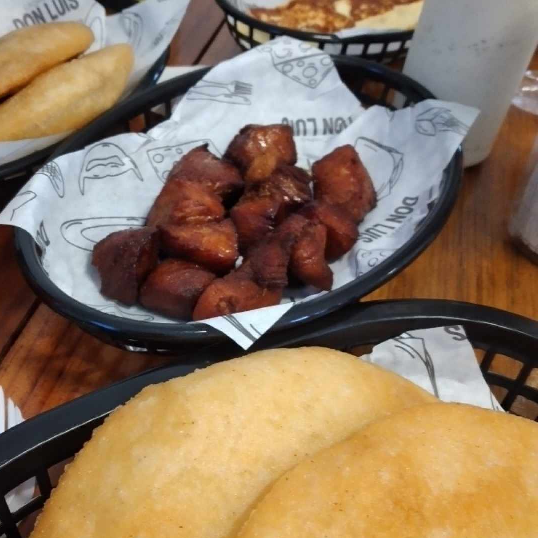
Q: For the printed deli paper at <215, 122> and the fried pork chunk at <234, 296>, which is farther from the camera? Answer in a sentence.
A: Between the fried pork chunk at <234, 296> and the printed deli paper at <215, 122>, the one that lies farther from the camera is the printed deli paper.
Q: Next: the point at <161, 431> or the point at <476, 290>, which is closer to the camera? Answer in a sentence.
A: Looking at the point at <161, 431> and the point at <476, 290>, what sits nearer the lens is the point at <161, 431>.
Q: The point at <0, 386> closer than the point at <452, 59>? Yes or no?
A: yes
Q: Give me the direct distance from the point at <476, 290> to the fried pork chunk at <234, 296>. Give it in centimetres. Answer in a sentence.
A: The fried pork chunk at <234, 296> lies at a distance from the point at <476, 290> of about 13.7 cm.
